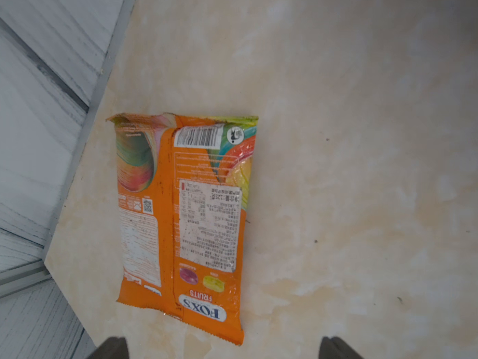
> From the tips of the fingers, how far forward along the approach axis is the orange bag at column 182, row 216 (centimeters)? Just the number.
8.9
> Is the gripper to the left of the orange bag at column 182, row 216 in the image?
No.
